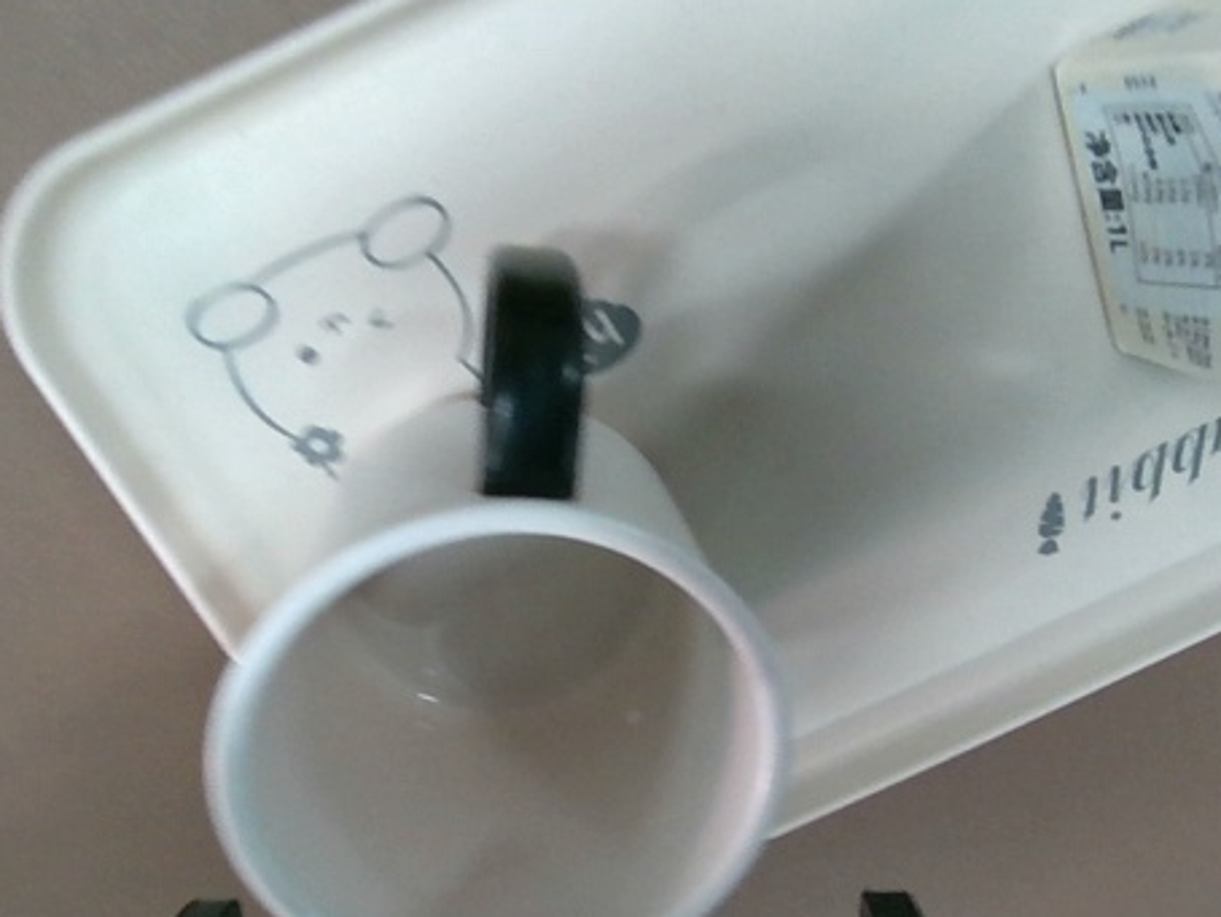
Would a 3.4 cm slot accommodate the black handle at column 536, row 337 widthwise? (yes/no)
Answer:
Yes
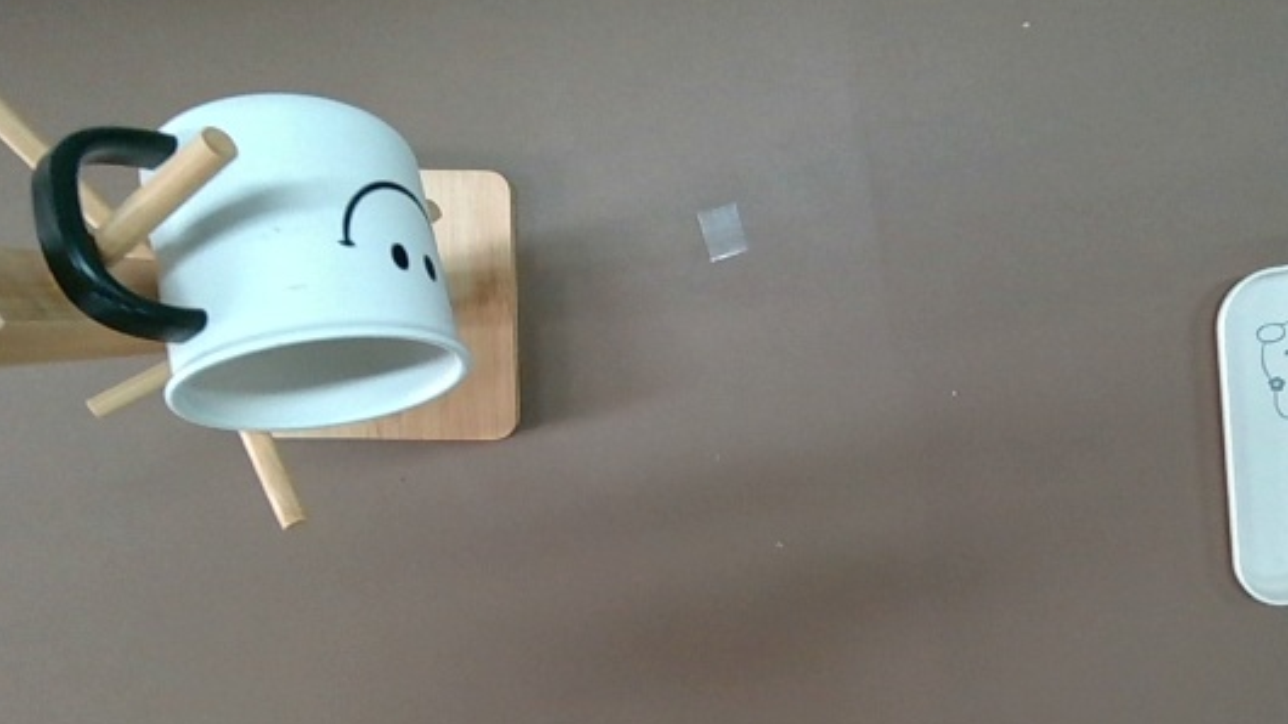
Would a 5 cm slot accommodate the cup widthwise? (yes/no)
Answer:
No
